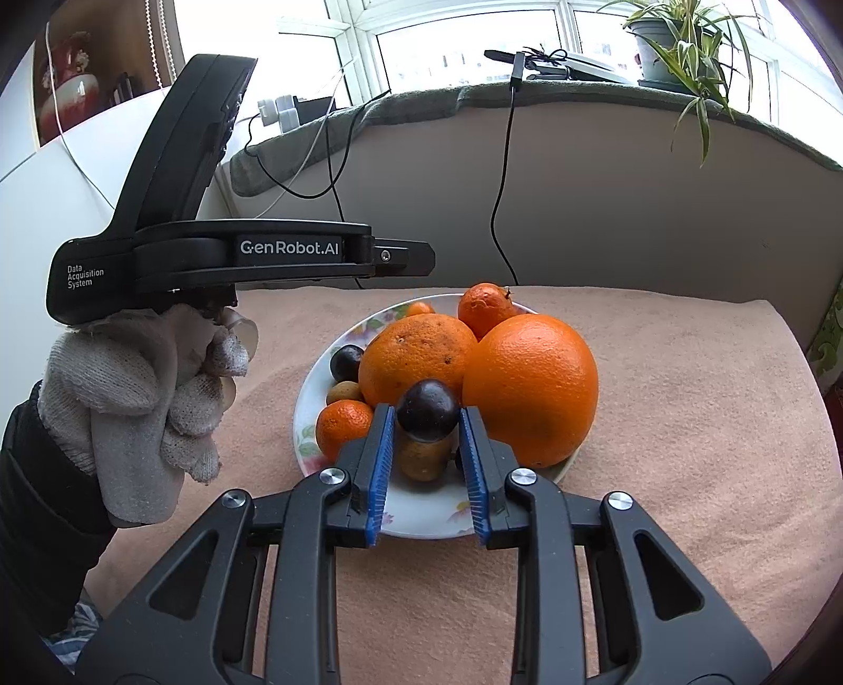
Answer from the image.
Query: Would the robot find the dark round fruit at 428,408 narrow enough for its fingers, which open to 4 cm?
Result: Yes.
Query: i want the dark round fruit at 428,408 where the white floral plate at 420,510 is. how far left/right, up/down and forward/back in camera terms? No need to be exact.
Result: Left by 0 cm; down by 6 cm; forward by 3 cm.
